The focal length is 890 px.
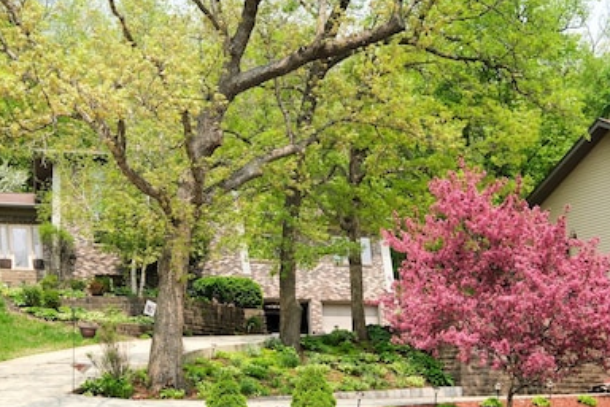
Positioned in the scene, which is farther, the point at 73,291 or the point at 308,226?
the point at 73,291

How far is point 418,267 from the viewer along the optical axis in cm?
1446

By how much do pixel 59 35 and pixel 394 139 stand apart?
26.5 meters

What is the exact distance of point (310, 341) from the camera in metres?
23.8

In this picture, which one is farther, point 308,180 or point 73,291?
point 73,291

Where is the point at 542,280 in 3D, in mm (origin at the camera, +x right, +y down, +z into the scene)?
(3601, 1168, 13564)

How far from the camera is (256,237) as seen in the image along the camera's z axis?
22522 mm

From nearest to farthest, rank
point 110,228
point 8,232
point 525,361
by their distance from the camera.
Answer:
1. point 525,361
2. point 110,228
3. point 8,232

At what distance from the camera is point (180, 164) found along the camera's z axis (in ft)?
60.6

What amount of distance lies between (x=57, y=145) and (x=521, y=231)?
9.45 metres

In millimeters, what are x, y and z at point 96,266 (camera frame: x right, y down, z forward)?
(-7921, 2379, 33786)

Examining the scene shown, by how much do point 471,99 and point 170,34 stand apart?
33.5ft

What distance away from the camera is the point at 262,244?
894 inches

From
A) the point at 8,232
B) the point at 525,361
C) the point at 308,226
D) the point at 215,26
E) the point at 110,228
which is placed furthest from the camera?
the point at 8,232

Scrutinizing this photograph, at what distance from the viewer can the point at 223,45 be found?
18.0 meters

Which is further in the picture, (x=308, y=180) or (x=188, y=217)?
(x=308, y=180)

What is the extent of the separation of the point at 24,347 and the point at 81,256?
418 inches

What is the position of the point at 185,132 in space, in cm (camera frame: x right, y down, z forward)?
(-202, -119, 1501)

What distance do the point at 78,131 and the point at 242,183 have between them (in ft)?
11.0

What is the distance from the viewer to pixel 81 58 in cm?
1452

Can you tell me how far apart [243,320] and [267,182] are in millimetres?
13584

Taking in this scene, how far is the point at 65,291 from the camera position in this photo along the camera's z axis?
99.0ft

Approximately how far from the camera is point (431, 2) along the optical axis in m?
19.2
